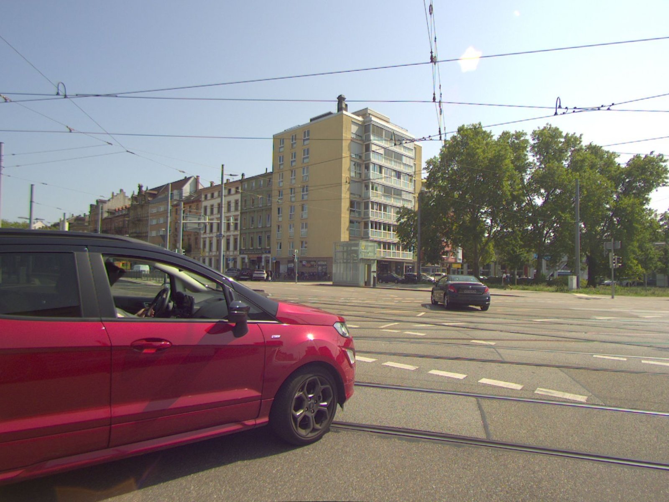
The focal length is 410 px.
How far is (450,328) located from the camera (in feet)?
33.0

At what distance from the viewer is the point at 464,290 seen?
15.9 meters

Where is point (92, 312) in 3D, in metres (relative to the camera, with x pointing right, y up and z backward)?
(-1.98, -0.48, -3.31)

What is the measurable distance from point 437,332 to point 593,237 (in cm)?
5926

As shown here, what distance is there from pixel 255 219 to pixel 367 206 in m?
21.4

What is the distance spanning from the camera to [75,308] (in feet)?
12.0

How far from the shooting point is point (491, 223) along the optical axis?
2297 inches

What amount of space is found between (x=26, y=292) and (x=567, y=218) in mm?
52090

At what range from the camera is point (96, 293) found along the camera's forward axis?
11.5 feet

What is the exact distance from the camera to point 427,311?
1409cm

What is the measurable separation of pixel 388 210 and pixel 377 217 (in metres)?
3.27

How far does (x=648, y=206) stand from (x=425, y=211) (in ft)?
94.7

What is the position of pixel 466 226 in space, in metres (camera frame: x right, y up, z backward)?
(16.24, 2.83, -51.30)

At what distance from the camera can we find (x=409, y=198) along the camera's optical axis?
67.1m

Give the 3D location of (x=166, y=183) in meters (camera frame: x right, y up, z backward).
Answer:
(-15.93, 6.21, -38.74)

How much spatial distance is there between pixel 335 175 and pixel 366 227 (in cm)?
841

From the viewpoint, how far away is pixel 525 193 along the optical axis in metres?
55.5

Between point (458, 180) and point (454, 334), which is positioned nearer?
point (454, 334)

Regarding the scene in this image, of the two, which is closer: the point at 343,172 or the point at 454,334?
the point at 454,334

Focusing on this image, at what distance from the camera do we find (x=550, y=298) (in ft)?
74.8

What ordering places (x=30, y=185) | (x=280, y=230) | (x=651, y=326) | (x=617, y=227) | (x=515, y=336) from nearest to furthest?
1. (x=515, y=336)
2. (x=651, y=326)
3. (x=30, y=185)
4. (x=617, y=227)
5. (x=280, y=230)

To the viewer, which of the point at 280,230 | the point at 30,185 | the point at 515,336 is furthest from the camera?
the point at 280,230

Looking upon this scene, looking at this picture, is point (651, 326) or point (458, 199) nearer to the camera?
point (651, 326)
